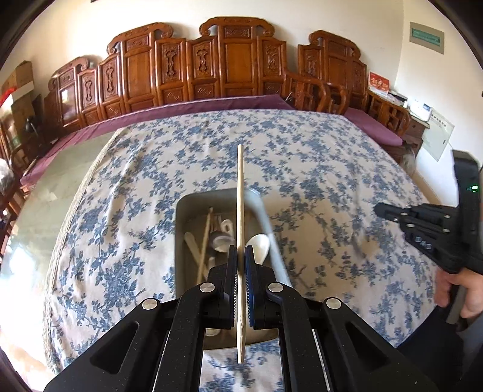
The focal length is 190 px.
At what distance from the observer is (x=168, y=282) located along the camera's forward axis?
0.750 feet

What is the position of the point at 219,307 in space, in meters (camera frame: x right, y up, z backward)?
(-0.010, -0.045, -0.073)

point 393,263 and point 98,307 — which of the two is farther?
point 393,263

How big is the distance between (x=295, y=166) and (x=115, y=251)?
408mm

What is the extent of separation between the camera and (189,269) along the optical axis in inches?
9.44

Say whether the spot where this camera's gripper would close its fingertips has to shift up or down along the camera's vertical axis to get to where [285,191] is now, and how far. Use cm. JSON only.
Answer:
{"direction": "up", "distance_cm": 6.2}

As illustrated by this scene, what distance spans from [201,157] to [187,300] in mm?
394

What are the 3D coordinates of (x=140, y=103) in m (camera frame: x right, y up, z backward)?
(-0.723, 0.730, -1.043)

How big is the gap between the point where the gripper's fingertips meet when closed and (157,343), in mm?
87

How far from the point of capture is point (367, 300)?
205 mm

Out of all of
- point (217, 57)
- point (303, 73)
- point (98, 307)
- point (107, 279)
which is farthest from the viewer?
point (303, 73)

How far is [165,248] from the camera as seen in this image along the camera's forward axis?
26.4 cm

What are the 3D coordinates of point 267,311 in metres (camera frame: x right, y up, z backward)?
(0.011, -0.046, -0.070)

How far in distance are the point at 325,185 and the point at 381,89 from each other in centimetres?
173.6

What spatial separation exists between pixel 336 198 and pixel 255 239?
208 millimetres

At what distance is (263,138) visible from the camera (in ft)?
1.630

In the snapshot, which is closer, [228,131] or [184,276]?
[184,276]

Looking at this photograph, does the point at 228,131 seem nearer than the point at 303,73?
Yes

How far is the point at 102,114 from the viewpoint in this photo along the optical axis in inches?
39.29

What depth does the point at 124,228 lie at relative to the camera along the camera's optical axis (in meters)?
0.283

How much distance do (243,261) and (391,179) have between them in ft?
1.752

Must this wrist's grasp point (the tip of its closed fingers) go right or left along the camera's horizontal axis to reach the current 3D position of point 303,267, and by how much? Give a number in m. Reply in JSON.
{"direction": "right", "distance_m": 0.091}

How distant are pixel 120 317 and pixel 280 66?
1.518m

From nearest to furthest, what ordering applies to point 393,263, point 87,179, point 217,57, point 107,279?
point 107,279, point 393,263, point 87,179, point 217,57

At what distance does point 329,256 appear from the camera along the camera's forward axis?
0.852 ft

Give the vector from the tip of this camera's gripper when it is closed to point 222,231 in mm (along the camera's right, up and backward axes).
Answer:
(-27, -4, -140)

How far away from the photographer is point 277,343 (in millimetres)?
178
